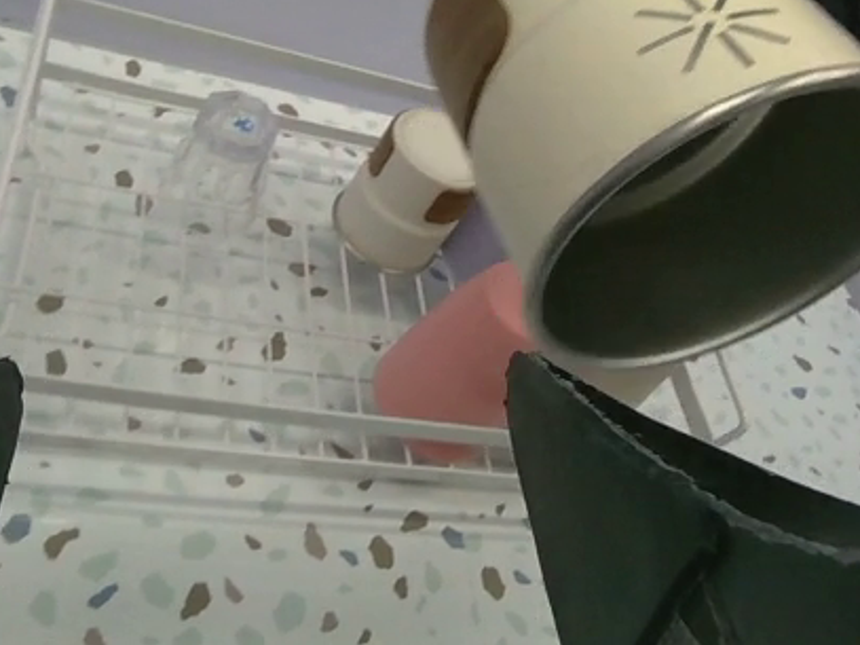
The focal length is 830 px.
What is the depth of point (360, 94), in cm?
72.7
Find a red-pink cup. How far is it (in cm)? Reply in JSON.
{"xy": [440, 373], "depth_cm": 42.8}
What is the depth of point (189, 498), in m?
0.44
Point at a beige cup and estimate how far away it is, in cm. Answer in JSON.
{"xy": [755, 182], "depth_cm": 16.7}
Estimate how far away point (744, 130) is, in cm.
16.9
